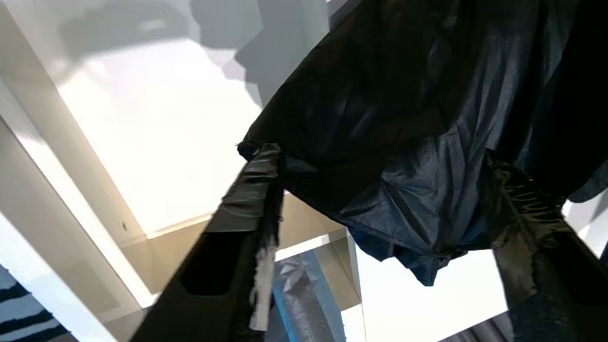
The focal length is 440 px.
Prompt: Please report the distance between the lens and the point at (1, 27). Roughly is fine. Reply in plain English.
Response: By my estimate, the point at (1, 27) is 27 centimeters from the camera.

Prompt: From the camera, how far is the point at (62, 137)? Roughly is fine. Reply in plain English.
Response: Seen from the camera, the point at (62, 137) lies at a depth of 30 centimeters.

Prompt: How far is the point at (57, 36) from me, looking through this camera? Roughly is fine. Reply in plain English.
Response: The point at (57, 36) has a depth from the camera of 30 centimeters.

